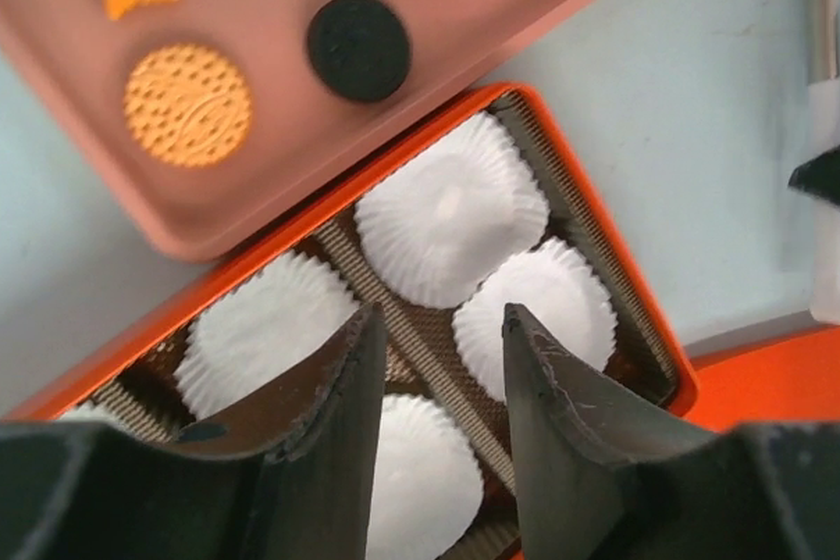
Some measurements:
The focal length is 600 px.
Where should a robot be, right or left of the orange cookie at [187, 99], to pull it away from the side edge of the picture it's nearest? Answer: right
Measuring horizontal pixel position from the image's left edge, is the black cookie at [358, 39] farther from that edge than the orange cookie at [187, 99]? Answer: yes
